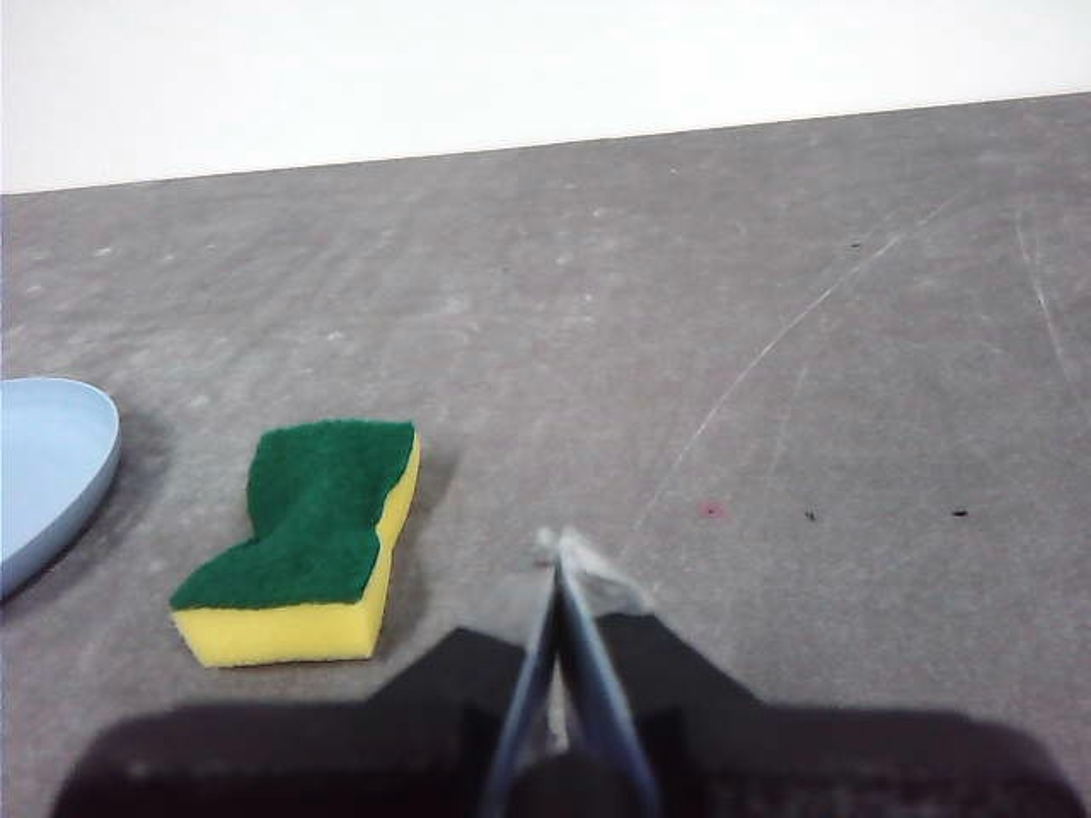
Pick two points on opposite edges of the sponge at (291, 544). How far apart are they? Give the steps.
Real span ~ 9.9 cm
Edges: (263, 662), (322, 422)
Span in the image = sqrt((322 - 263)**2 + (662 - 422)**2) = 247 px
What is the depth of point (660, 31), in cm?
71.1
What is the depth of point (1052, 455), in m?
0.309
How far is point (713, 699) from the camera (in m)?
0.081
